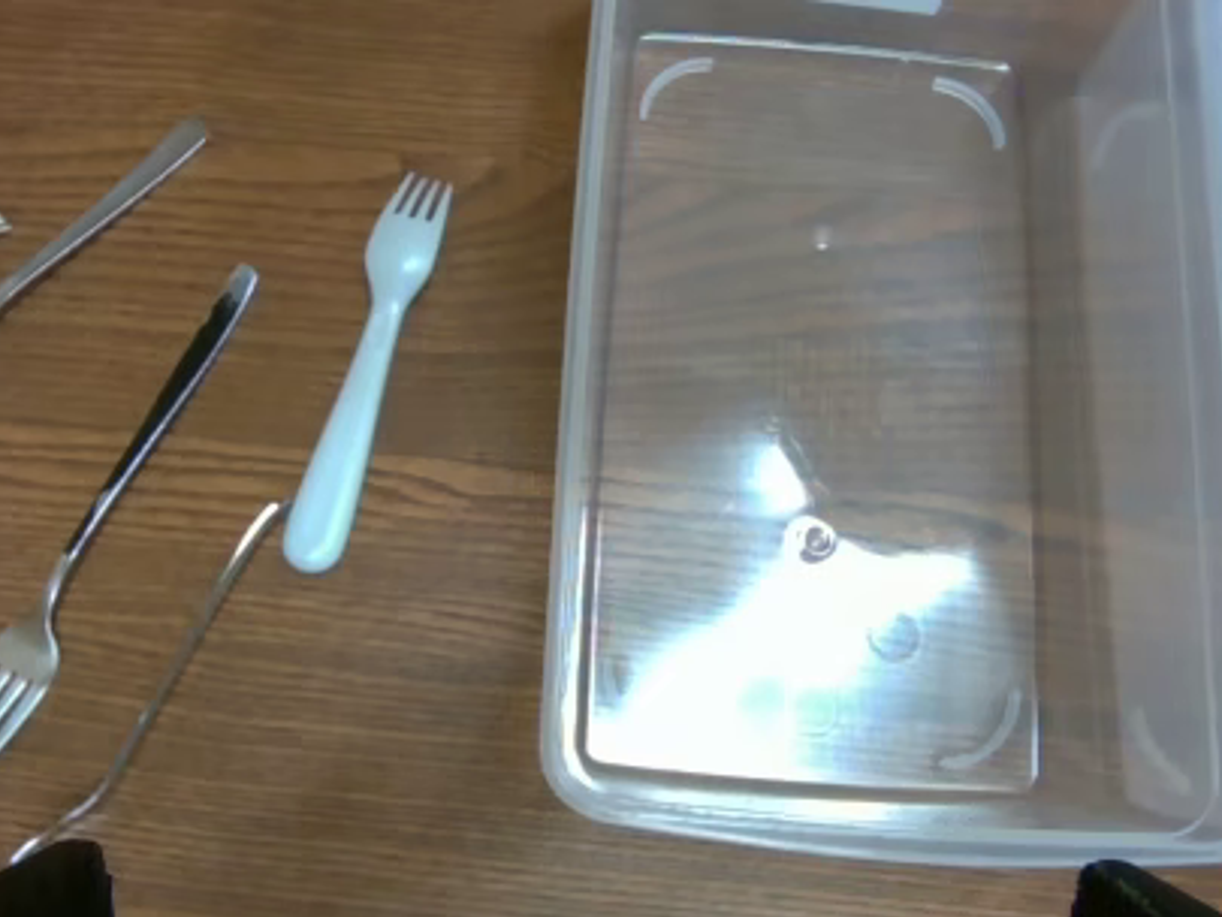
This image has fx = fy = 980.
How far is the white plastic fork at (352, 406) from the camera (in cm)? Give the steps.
True span ≈ 15.8 cm
Endpoints: (302, 568), (424, 179)
Apparent span = √((424 - 302)² + (568 - 179)²) = 408 px
Distance = focal length · true span / apparent span = 980 · 15.8 / 408 = 38.0 cm
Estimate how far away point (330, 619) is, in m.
0.34
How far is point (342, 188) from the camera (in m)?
0.38
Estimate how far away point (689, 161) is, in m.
0.39
